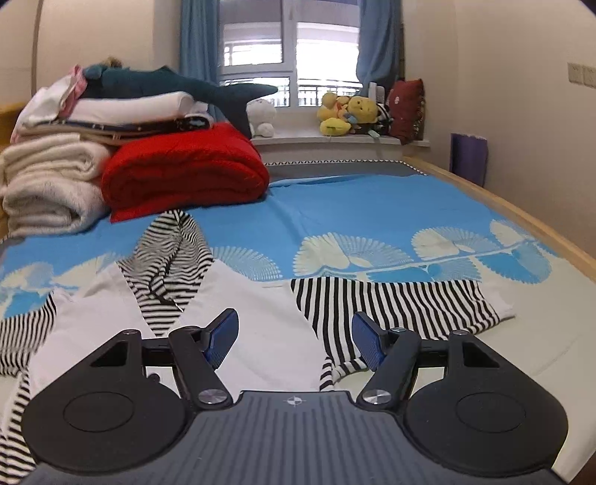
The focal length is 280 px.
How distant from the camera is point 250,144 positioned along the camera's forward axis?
97.4cm

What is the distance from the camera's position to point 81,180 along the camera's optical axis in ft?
2.49

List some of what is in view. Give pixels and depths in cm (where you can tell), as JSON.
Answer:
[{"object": "window", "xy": [291, 52]}, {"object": "striped shirt", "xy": [268, 317], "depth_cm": 44.3}]

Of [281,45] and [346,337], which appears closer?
[346,337]

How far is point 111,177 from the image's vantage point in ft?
2.46

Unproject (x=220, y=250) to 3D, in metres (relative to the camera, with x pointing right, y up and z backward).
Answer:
(-0.182, -0.002, -0.659)

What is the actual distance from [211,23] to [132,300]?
2.03 metres

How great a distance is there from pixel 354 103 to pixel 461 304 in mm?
1344

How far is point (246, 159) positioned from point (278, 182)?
0.794ft

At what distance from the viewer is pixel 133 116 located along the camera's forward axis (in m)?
0.78

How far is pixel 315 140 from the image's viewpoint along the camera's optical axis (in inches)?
54.13

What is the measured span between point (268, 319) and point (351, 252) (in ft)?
0.91

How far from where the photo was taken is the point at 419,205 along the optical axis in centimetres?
88.6

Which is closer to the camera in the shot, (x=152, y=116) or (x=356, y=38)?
(x=152, y=116)

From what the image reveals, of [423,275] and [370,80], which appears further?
[370,80]

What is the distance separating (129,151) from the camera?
77.1 centimetres

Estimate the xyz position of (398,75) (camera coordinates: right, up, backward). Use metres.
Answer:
(0.781, 1.322, -1.715)

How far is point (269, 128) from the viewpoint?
1.34 metres
